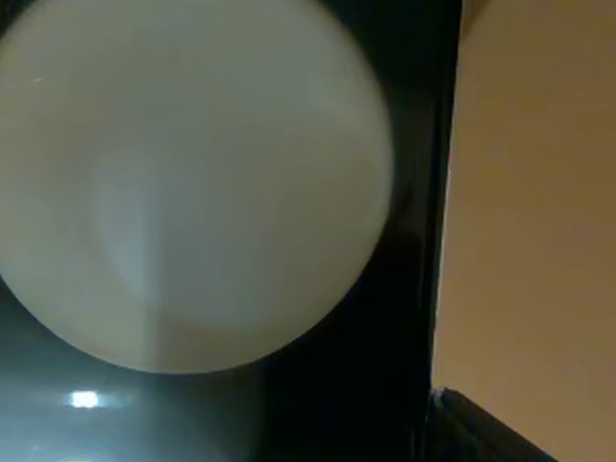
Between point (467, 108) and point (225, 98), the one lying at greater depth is point (467, 108).
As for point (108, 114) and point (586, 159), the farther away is point (586, 159).
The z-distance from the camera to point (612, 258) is 87.9 cm.
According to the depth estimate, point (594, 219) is 88.9 cm from the camera.
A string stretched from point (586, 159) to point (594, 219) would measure 7.7 cm.
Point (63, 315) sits 8.9 cm from the camera.
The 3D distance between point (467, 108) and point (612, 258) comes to 26.4 cm.
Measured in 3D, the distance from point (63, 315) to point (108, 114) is 2.9 cm.
